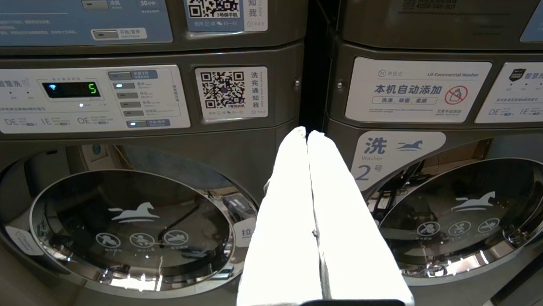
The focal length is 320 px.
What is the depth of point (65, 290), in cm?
88.3
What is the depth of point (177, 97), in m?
0.46
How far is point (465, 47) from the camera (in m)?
0.44
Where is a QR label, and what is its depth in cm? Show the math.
Position in the image: (232, 88)
Edge pixels: (199, 93), (267, 91)
Apparent span = sqrt((267 - 199)^2 + (93 - 91)^2) = 68 px
Actual span ≈ 10.0 cm
Depth = focal length * actual span / apparent span = 320 * 10.0 / 68 = 47.1 cm
